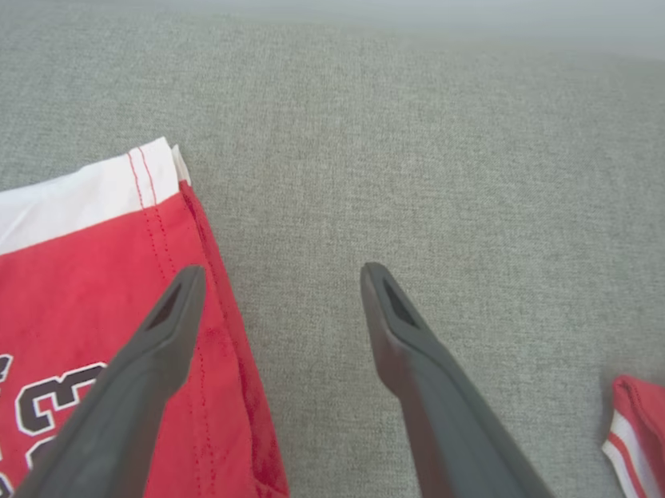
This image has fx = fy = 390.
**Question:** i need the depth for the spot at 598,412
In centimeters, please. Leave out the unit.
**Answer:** 15.8

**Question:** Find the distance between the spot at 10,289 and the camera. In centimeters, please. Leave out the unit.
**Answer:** 13.3

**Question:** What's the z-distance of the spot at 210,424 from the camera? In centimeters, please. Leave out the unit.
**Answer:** 13.1

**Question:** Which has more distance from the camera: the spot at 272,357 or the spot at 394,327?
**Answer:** spot at 272,357

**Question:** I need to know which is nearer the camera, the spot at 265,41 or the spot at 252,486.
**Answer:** spot at 252,486

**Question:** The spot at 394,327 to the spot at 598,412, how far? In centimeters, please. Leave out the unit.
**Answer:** 12.5

